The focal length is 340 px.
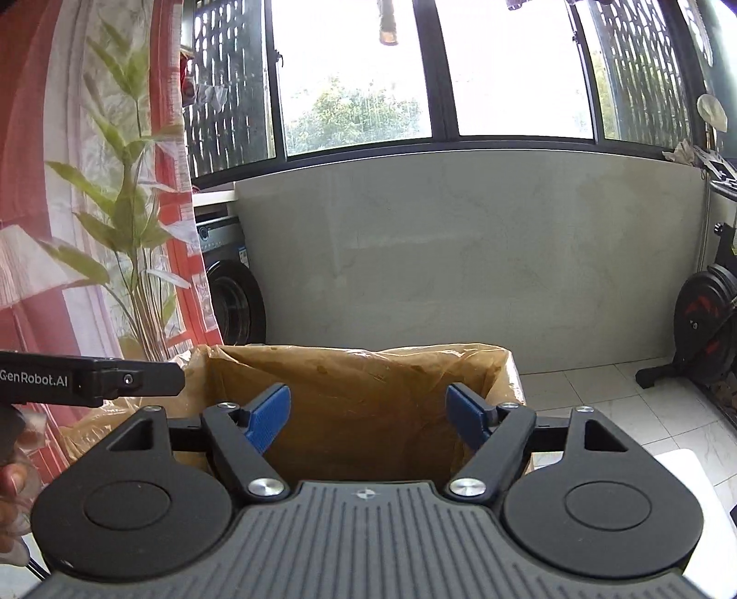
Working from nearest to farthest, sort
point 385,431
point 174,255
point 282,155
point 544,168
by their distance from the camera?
point 385,431 → point 174,255 → point 544,168 → point 282,155

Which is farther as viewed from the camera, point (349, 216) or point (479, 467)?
point (349, 216)

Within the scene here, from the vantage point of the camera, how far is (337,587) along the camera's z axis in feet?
0.113

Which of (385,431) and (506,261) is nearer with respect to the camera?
(385,431)

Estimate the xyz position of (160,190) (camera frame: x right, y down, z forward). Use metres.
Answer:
(-0.447, -0.249, 0.625)

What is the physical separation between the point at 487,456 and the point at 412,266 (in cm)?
134.6

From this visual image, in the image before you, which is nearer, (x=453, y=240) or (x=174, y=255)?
(x=174, y=255)

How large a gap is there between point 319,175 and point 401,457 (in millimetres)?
1258

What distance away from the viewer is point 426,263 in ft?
4.517

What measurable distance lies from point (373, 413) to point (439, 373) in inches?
2.67

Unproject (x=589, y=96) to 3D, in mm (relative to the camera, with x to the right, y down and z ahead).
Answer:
(1023, -947, 1108)

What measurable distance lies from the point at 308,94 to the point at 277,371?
1456 mm

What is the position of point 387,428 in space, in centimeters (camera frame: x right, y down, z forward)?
(1.9, 10.7, 28.2)

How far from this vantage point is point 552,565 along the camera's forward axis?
1.35 inches

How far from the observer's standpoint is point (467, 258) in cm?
134.2

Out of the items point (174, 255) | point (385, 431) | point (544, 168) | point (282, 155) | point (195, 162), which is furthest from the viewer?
point (195, 162)

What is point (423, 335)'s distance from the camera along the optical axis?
1484 mm

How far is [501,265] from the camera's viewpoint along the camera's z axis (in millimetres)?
1327

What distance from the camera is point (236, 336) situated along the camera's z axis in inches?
52.75

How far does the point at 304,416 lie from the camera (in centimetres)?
30.3

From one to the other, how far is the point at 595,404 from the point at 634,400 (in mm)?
199

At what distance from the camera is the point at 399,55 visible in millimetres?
1220

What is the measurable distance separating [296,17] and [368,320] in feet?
4.929
